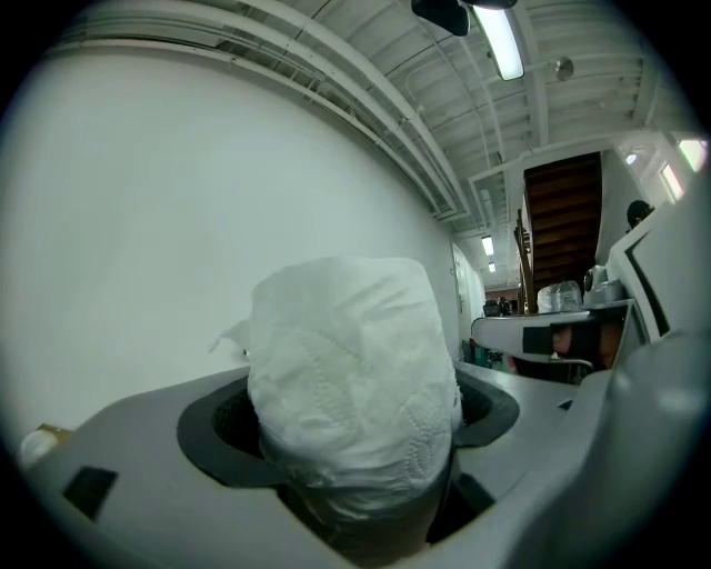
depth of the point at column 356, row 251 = 3.3 ft
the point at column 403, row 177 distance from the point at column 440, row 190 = 1.6 ft
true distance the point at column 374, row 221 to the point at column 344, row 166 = 1.5 ft
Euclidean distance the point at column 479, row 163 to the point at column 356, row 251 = 7.1 ft
